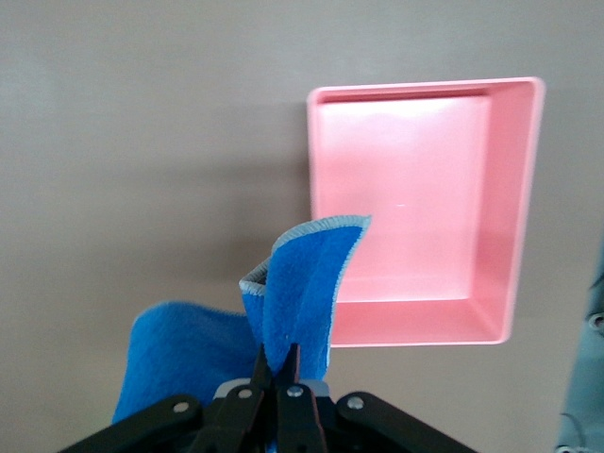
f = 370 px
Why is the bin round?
It isn't round; it's roughly rectangular.

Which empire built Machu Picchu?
The Inca Empire built Machu Picchu.

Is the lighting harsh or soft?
Fairly soft, with blurry shadows.

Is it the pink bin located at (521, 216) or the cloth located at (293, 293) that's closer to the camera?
cloth

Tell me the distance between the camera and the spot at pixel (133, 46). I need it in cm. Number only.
47.1

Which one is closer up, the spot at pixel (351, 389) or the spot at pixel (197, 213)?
spot at pixel (197, 213)

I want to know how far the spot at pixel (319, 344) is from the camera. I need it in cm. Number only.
16.0

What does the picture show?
A black gripper holds a blue cloth beside an empty pink bin on a plain greyish surface.

